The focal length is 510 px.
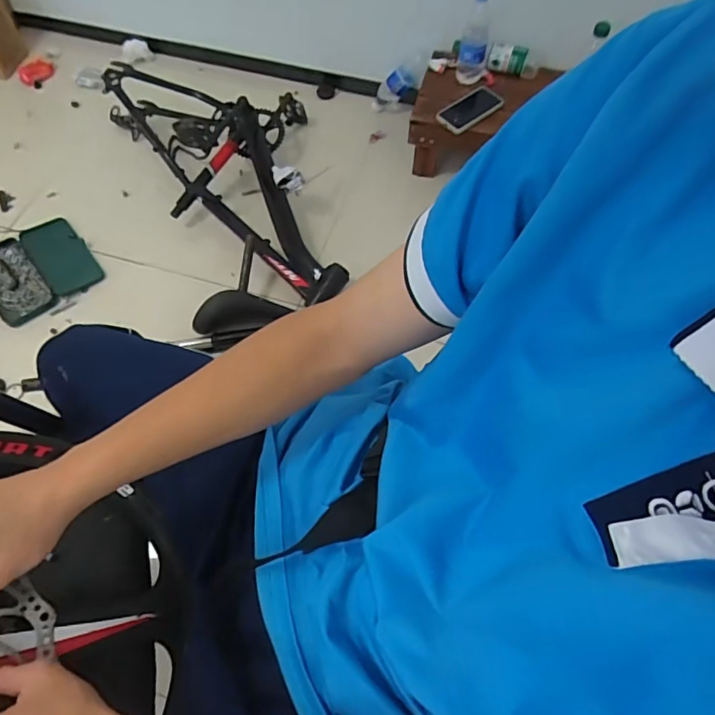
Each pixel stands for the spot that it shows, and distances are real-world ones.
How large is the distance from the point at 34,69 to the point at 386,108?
1.049 meters

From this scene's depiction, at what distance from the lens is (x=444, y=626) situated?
299mm

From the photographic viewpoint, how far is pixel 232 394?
38.0 centimetres

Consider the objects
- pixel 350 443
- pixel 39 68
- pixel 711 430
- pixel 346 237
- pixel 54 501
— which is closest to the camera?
pixel 711 430

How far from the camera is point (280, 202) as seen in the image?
4.148 ft

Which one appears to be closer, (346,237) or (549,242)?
(549,242)

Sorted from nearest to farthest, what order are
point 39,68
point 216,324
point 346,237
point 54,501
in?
1. point 54,501
2. point 216,324
3. point 346,237
4. point 39,68

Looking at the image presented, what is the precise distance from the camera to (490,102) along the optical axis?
4.239 feet

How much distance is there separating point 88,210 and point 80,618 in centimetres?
112.3

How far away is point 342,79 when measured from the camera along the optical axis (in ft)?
5.071

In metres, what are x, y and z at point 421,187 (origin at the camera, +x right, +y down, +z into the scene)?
(0.176, -0.471, 1.404)

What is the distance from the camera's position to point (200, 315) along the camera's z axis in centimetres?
111.1

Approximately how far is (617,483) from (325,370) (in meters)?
0.221

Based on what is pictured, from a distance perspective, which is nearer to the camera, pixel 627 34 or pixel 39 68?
pixel 627 34

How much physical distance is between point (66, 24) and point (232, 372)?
176.2 cm

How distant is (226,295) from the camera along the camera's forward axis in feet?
3.584

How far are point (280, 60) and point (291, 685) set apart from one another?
1641 mm

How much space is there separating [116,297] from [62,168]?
0.504m

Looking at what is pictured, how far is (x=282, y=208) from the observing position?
4.170 feet

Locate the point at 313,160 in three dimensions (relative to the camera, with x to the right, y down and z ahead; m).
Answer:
(-0.123, -0.556, 1.432)

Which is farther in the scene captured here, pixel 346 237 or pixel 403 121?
pixel 403 121

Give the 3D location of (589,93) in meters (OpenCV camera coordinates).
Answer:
(0.105, -0.119, 0.229)

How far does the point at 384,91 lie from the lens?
1.524 m
